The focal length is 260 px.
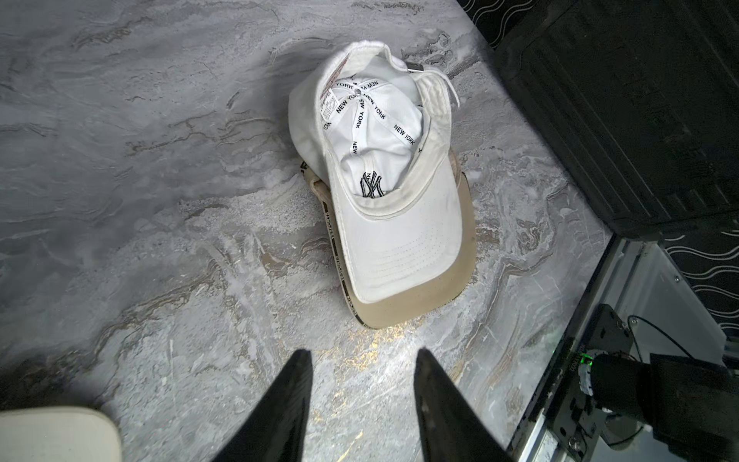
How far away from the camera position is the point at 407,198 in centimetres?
29.9

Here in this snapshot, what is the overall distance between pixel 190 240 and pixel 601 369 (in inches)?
19.69

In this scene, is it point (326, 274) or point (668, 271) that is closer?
point (326, 274)

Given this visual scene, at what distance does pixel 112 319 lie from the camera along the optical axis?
8.47 inches

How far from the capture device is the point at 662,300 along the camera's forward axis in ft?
1.430

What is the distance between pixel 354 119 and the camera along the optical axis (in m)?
0.281

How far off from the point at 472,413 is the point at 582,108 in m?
0.446

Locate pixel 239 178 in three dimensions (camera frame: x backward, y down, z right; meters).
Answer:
(-0.268, -0.038, -0.129)

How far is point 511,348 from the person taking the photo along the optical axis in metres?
0.331

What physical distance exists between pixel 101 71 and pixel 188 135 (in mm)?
94

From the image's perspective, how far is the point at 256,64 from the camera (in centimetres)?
29.9

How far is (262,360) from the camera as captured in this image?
24.3 cm

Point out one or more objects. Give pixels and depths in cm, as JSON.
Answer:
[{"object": "upturned white fabric baseball cap", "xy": [399, 239], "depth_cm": 28.6}, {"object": "tan fabric cap", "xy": [420, 308], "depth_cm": 28.4}]

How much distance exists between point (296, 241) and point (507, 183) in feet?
1.033

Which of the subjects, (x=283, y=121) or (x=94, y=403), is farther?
(x=283, y=121)

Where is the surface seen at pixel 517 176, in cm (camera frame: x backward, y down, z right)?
(-39.6, -6.1, 23.6)

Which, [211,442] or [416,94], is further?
[416,94]

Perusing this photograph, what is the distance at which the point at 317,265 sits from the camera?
0.276m
